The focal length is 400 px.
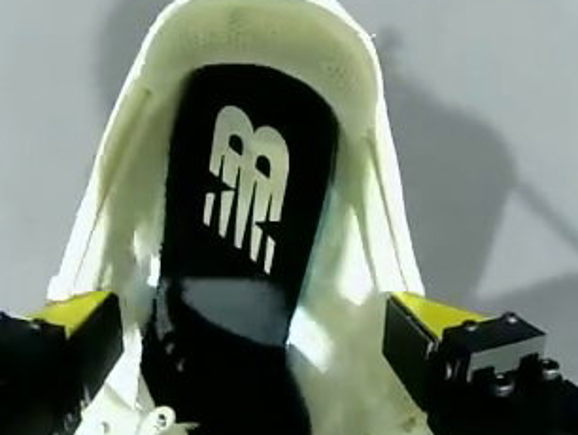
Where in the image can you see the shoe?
(371, 191)

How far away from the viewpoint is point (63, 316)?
80 mm

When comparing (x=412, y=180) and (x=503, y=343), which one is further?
(x=412, y=180)

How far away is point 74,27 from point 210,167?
0.336 feet

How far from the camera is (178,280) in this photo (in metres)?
0.151

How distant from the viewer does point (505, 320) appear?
0.247ft

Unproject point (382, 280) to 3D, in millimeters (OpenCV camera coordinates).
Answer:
(26, 18, 111)

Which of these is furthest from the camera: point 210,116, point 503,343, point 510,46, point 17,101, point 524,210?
point 524,210

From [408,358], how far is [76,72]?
17.8 cm

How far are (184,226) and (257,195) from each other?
0.099ft

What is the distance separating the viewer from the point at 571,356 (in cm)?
25.0

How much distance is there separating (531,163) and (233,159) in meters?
0.175

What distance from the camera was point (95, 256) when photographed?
100 mm

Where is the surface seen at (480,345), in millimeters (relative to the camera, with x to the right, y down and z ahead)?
(37, 26, 68)

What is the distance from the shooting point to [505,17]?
181mm

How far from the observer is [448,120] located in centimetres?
19.0

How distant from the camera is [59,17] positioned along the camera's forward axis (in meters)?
0.152

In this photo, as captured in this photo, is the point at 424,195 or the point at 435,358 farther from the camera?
the point at 424,195
